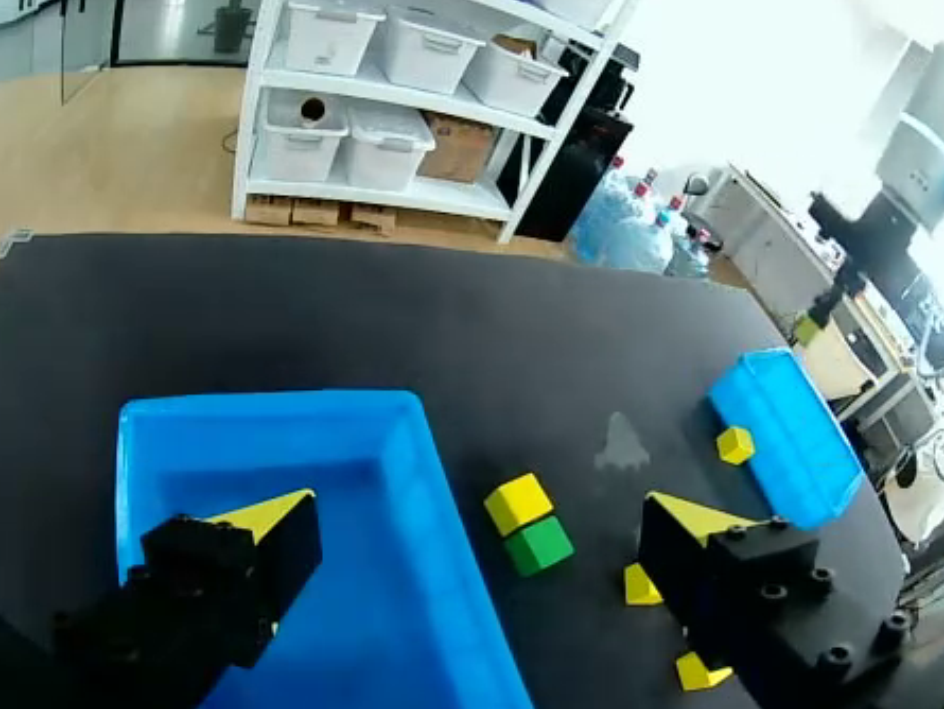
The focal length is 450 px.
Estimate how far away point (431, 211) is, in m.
1.835
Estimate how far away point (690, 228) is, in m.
1.943
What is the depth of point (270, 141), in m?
1.247
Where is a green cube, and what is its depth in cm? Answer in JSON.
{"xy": [539, 544], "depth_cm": 26.6}
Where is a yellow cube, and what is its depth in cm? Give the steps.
Position in the image: (516, 502)
Edges: (492, 517), (543, 489)
Size in the image = sqrt((543 - 492)^2 + (517 - 489)^2) = 58 px
Physical size ≈ 3.9 cm
Depth = focal length * physical size / size in the image = 450 * 3.9 / 58 = 30.3 cm
